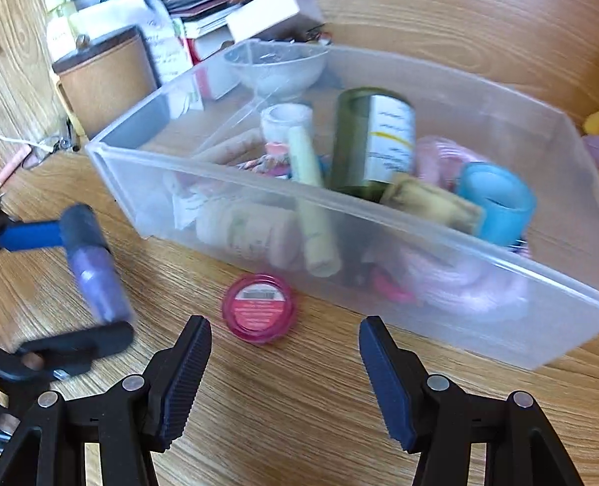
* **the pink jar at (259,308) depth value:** 5.6 inches
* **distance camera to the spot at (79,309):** 6.1 inches
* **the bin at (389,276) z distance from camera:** 4.4 inches
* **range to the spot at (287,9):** 8.3 inches
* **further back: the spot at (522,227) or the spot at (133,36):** the spot at (133,36)
